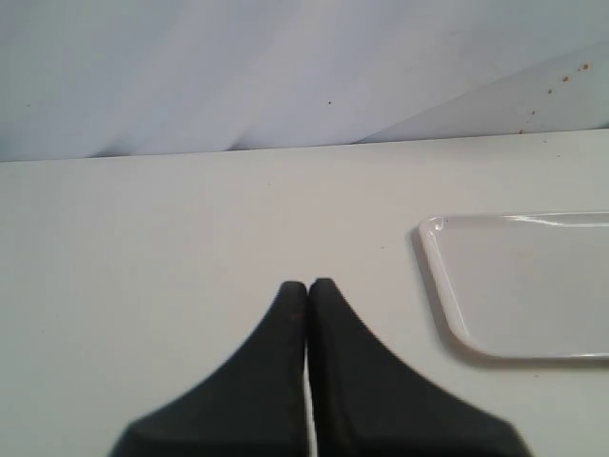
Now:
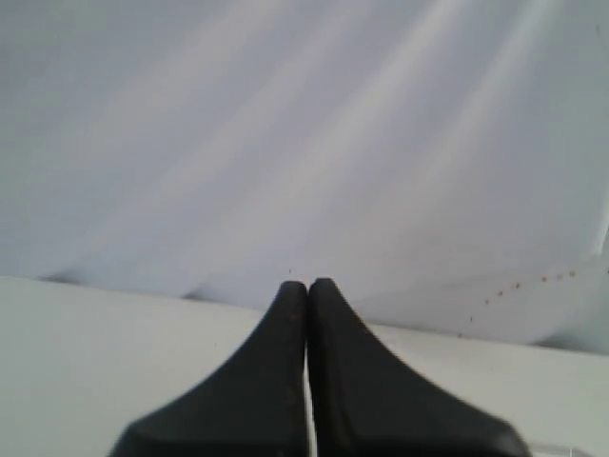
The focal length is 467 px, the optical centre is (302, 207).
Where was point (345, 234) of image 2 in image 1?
[382, 47]
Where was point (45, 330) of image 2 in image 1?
[105, 201]
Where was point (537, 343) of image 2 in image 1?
[605, 125]
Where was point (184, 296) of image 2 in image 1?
[227, 149]
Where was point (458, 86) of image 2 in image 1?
out of view
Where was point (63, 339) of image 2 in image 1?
[123, 205]
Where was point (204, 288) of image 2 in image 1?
[245, 136]
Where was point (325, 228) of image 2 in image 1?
[358, 44]
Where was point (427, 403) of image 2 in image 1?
on the gripper
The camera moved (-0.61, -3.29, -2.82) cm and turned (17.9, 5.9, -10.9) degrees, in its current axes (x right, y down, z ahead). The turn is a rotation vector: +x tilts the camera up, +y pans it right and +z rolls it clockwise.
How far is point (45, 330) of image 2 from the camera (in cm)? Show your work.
In image 1: (105, 201)
Lens distortion: small
Corrected for the turn = (105, 201) rotated by (-17.9, -5.9, 10.9) degrees = (28, 308)
Parallax in y = 308 - 330 = -22 px
Pixels from centre = 308 - 207 = 101 px
Depth = (focal length · move down - pixels from centre · move ahead) / parallax = (467 · (-3.29) - 101 · (-2.82)) / (-22) = (-1536.43 - (-284.82)) / (-22) = -1251.61 / (-22) = 56.9 cm
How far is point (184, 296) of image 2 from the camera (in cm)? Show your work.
In image 1: (227, 149)
Lens distortion: small
Corrected for the turn = (227, 149) rotated by (-17.9, -5.9, 10.9) degrees = (175, 277)
Parallax in y = 277 - 296 = -19 px
Pixels from centre = 277 - 207 = 70 px
Depth = (focal length · move down - pixels from centre · move ahead) / parallax = (467 · (-3.29) - 70 · (-2.82)) / (-19) = (-1536.43 - (-197.4)) / (-19) = -1339.03 / (-19) = 70.5 cm
